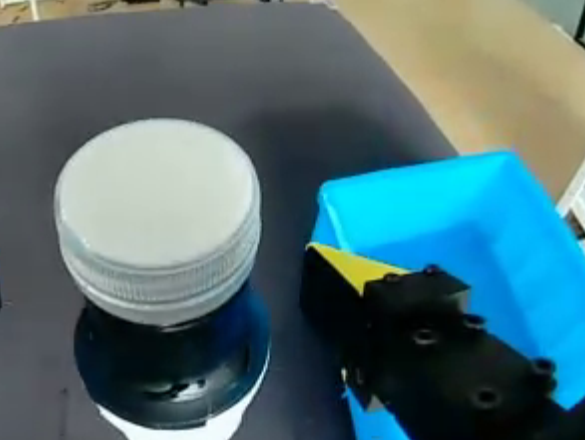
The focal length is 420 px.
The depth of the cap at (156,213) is 6.6 cm.
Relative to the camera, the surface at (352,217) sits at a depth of 28.2 cm.
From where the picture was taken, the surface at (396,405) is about 7.6 cm away.
